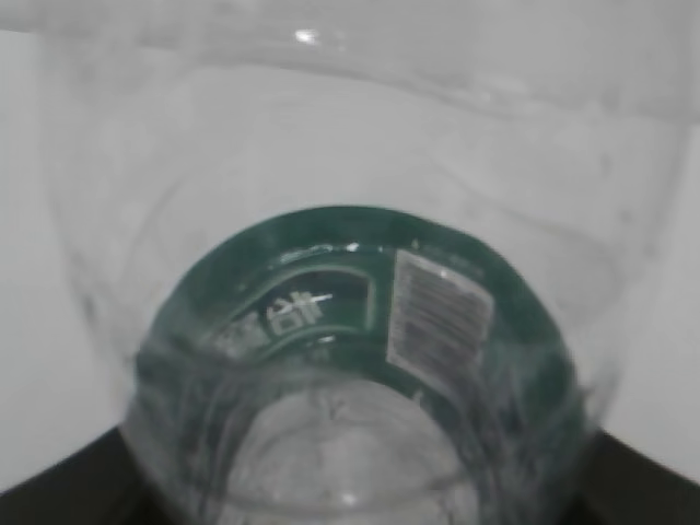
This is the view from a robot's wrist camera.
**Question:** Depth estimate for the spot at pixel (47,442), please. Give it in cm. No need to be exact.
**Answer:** 16 centimetres

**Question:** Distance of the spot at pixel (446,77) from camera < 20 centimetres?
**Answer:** nope

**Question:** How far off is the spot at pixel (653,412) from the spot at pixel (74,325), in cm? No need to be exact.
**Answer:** 21 centimetres

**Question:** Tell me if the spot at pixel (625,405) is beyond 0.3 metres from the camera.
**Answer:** nope

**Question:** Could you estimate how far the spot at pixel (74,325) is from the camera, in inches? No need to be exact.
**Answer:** 8 inches

